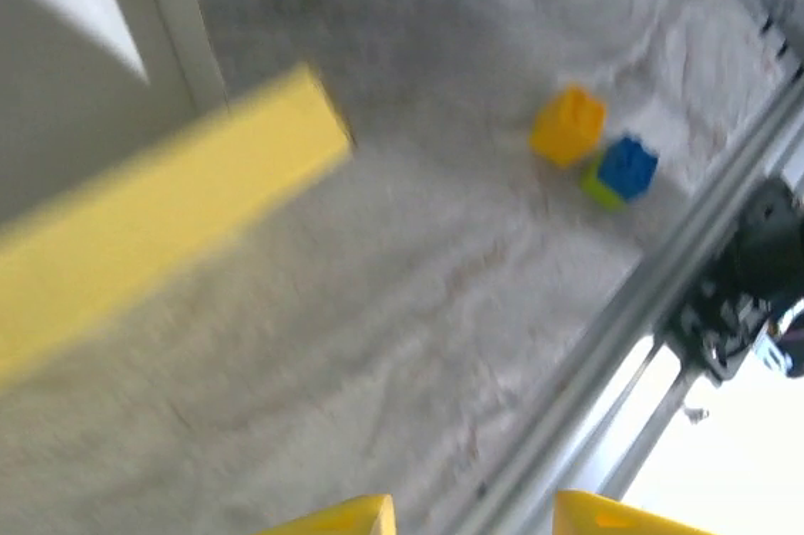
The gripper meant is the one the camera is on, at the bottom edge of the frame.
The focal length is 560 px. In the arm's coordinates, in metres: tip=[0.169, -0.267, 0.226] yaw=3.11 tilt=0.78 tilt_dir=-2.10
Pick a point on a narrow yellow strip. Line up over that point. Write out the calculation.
Narrow yellow strip: pixel (96, 251)
Where the gripper would land: (290, 464)
Offset right in the image ≈ -0.073 m
Offset up in the image ≈ 0.062 m
Image right, in the arm's axes = (cos(yaw), sin(yaw)) = (cos(3.11), sin(3.11)) = (-1.000, 0.032)
Image up, in the arm's axes = (-sin(yaw), cos(yaw)) = (-0.032, -1.000)
Move = offset right × image right + offset up × image up = -0.073 × (-1.000, 0.032) + 0.062 × (-0.032, -1.000) = (0.071, -0.064) m
New position = tip + move = (0.169, -0.267) + (0.071, -0.064) = (0.240, -0.331) m
Length of the move = √(0.071² + (-0.064)²) = 0.096 m
Lined up already (within 0.02 m)? 0.096 ≥ 0.02, so no
